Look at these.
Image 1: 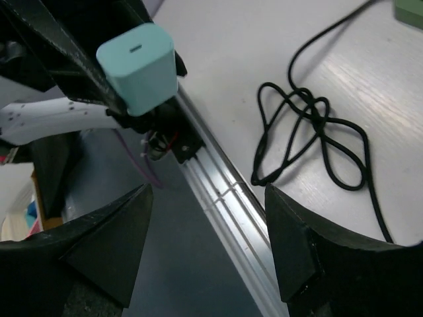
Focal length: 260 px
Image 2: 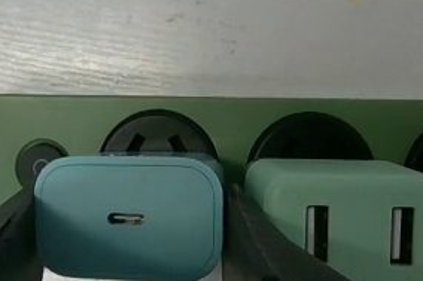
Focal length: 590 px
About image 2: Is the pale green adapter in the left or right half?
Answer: Right.
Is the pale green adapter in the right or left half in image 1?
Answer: Left.
